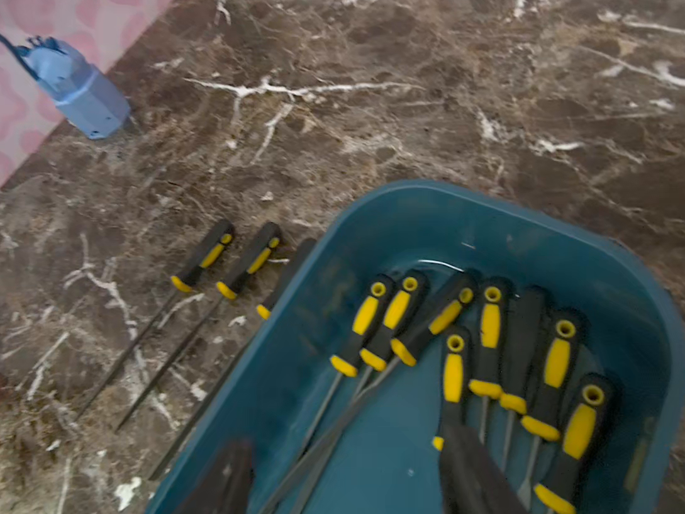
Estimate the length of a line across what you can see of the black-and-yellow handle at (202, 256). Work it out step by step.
Physical size ≈ 6.2 cm
Opposite edges: (177, 288), (231, 223)
Apparent size = √((231 − 177)² + (288 − 223)²) = 85 px
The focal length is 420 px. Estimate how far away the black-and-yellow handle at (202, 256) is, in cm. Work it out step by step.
Depth = focal length × physical size / apparent size = 420 × 6.2 / 85 = 30.6 cm
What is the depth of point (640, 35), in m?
0.311
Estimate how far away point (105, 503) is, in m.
0.274
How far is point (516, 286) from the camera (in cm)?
24.5
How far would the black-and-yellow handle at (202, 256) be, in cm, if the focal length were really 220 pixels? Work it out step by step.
Depth = focal length × physical size / apparent size = 220 × 6.2 / 85 = 16.0 cm
